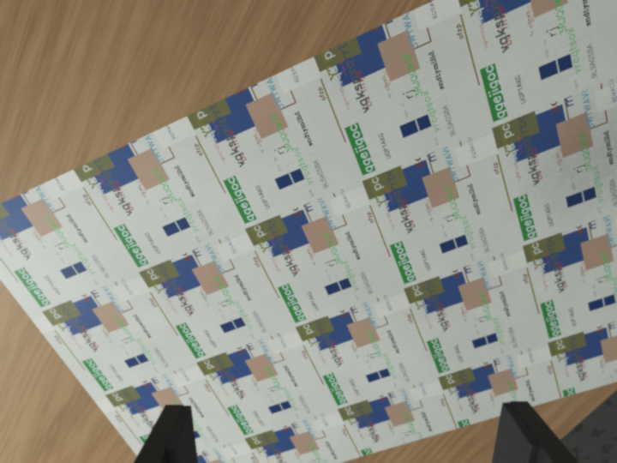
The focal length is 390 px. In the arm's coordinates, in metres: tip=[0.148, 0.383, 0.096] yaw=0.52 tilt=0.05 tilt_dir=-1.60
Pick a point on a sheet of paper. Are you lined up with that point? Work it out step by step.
Sheet of paper: at (348, 241)
Where the gripper would land: (334, 297)
Error right in the picture ≈ 0.007 m
Error up in the picture ≈ 0.030 m
Picture right, in the arm's axes = (cos(yaw), sin(yaw)) = (cos(0.52), sin(0.52)) = (0.868, 0.497)
Picture up, in the arm's axes = (-sin(yaw), cos(yaw)) = (-0.497, 0.868)
Move = error right × picture right + error up × picture up = 0.007 × (0.868, 0.497) + 0.030 × (-0.497, 0.868) = (-0.009, 0.030) m
Goal = tip + move = (0.148, 0.383) + (-0.009, 0.030) = (0.139, 0.413) m
Distance to move = √((-0.009)² + 0.030²) = 0.031 m
Lined up (within 0.02 m)? 0.031 ≥ 0.02, so no
